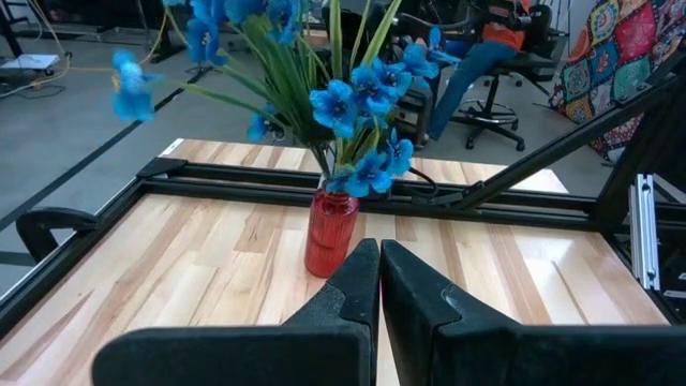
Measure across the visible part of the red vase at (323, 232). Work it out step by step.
True size ≈ 5.1 cm
Endpoints: (308, 228), (349, 239)
Apparent size = sqrt((349 - 308)^2 + (239 - 228)^2) = 42 px
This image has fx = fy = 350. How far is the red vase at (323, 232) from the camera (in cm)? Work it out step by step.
Distance from the camera = focal length * true size / apparent size = 350 * 5.1 / 42 = 42.5 cm
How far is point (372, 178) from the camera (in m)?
0.317
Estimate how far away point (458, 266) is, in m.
0.459
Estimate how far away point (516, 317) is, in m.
0.397
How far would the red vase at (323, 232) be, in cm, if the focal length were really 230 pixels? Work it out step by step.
Distance from the camera = focal length * true size / apparent size = 230 * 5.1 / 42 = 27.9 cm
